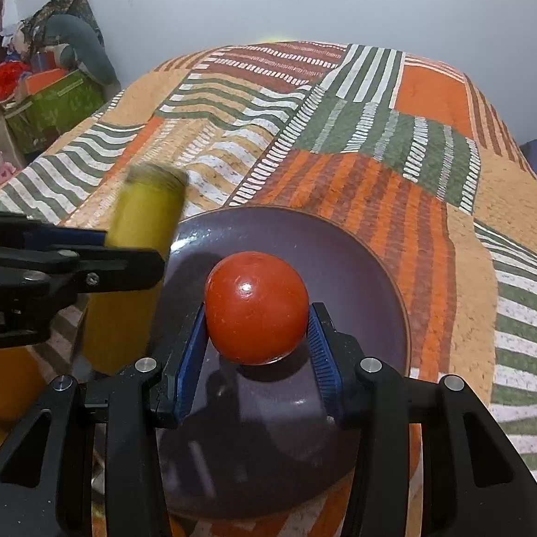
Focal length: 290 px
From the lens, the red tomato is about 4.0 in away.
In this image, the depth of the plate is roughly 4.2 in.
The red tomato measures 1.6 in across.
